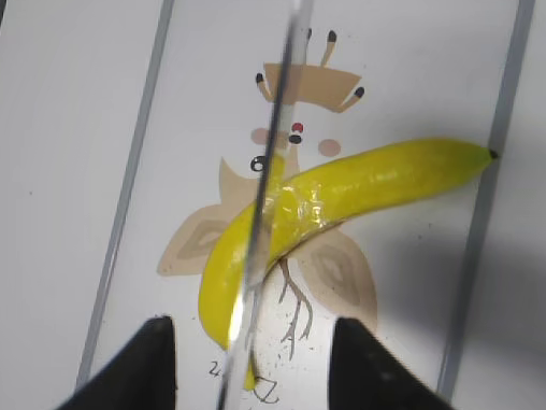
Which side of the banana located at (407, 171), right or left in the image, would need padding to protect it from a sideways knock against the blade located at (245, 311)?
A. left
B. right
A.
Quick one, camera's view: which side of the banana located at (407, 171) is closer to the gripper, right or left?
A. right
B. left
B.
